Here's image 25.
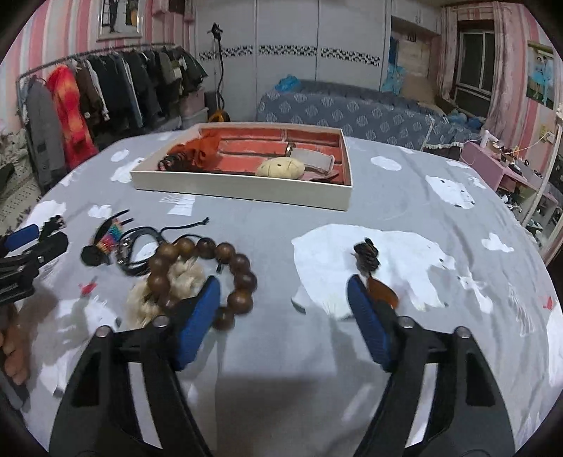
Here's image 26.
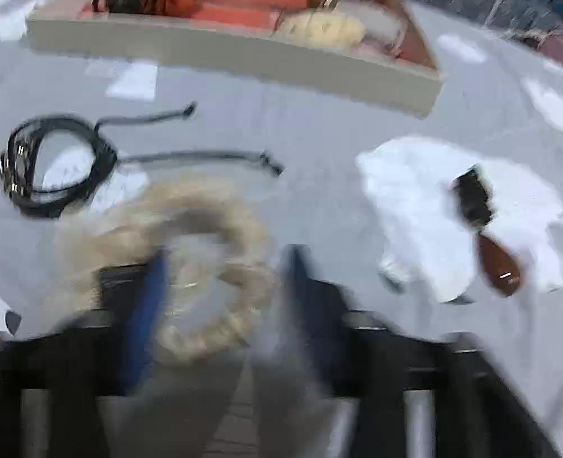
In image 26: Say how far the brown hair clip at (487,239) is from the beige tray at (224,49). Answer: 20 cm.
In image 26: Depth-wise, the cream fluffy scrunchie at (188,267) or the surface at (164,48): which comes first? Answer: The cream fluffy scrunchie at (188,267).
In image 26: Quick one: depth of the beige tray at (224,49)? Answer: 20 cm.
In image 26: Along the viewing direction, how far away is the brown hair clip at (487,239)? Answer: 17 cm.
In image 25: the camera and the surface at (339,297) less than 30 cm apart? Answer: Yep.
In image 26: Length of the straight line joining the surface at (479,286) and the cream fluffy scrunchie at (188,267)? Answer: 14 cm.
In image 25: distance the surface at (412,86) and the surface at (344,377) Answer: 384 cm.
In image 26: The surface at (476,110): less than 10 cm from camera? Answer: Nope.
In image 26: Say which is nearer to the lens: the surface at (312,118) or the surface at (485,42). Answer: The surface at (312,118).
